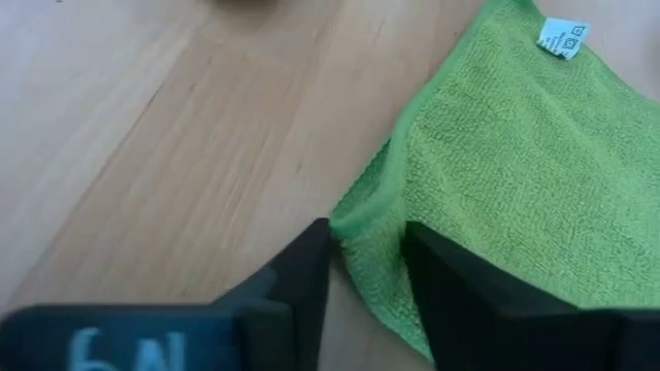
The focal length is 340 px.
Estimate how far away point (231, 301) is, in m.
0.058
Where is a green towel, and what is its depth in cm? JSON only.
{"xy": [517, 161], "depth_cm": 14.2}
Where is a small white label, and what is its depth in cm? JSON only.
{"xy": [564, 32], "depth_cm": 17.4}
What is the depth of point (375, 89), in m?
0.133
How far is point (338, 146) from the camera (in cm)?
11.8
